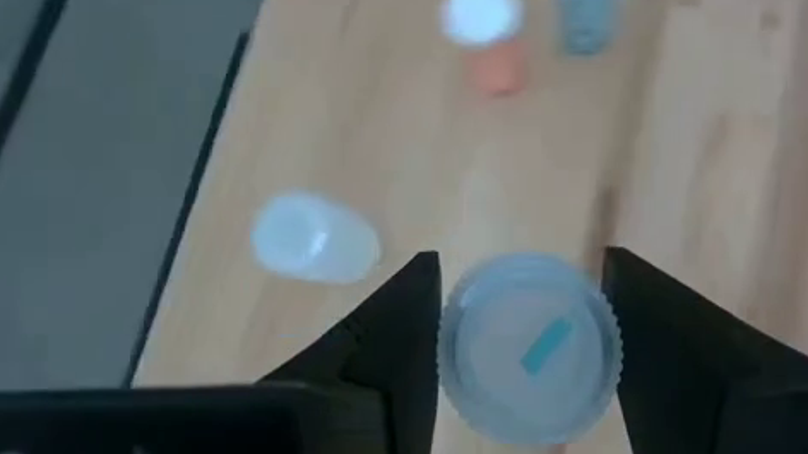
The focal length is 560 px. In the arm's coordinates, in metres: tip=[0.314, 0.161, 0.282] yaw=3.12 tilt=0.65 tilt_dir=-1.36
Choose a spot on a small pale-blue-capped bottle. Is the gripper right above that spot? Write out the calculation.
Small pale-blue-capped bottle: at (528, 357)
Spot straight below the gripper: (515, 280)
Gap right in the image ≈ 0.003 m
Gap up in the image ≈ -0.014 m
Image right, in the arm's axes = (cos(yaw), sin(yaw)) = (cos(3.12), sin(3.12)) = (-1.000, 0.022)
Image up, in the arm's axes = (-sin(yaw), cos(yaw)) = (-0.022, -1.000)
Move = gap right · image right + gap up · image up = 0.003 · (-1.000, 0.022) + (-0.014) · (-0.022, -1.000) = (-0.003, 0.014) m
New position = tip + move = (0.314, 0.161) + (-0.003, 0.014) = (0.311, 0.175) m
Distance to move = √((-0.003)² + 0.014²) = 0.014 m
Lined up (within 0.02 m)? 0.014 < 0.02, so yes
